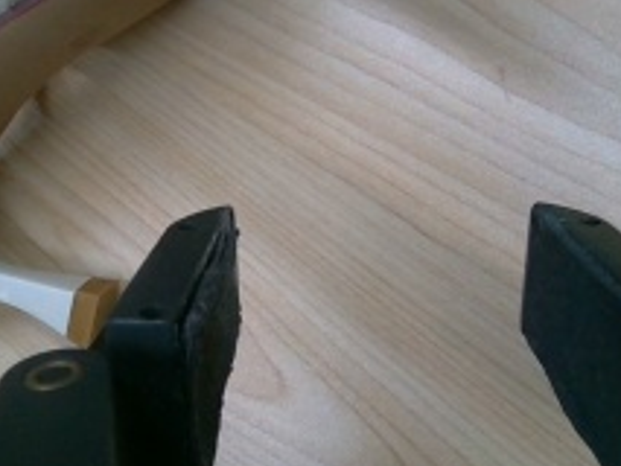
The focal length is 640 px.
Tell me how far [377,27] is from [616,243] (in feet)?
0.361

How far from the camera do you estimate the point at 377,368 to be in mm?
165

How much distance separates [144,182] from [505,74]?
104 millimetres

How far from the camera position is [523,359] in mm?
158

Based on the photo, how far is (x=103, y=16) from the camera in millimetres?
147

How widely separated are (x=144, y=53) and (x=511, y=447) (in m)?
0.147

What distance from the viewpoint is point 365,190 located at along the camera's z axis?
17.0 centimetres

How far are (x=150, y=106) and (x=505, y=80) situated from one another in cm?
10.0

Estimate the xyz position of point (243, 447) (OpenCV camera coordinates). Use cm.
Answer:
(-1.7, 5.6, 16.8)

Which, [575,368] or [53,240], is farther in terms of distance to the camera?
[53,240]

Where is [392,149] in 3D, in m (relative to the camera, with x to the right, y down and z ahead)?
(0.022, -0.023, 0.170)

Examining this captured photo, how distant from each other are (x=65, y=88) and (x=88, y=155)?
0.074ft

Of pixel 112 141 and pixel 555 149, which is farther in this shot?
pixel 112 141

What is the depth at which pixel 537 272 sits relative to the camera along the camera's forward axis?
96 mm

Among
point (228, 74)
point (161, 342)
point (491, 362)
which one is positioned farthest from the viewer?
point (228, 74)

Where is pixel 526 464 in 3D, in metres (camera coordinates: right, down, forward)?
(0.053, 0.057, 0.156)

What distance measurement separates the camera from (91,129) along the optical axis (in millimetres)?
186

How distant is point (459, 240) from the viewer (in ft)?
0.539

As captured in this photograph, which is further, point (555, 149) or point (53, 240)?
point (53, 240)

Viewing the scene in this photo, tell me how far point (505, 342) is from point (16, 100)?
139mm

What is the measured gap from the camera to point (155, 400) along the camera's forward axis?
0.072 meters

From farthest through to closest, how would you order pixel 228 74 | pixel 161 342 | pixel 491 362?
1. pixel 228 74
2. pixel 491 362
3. pixel 161 342

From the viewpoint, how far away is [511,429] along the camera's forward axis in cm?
15.7
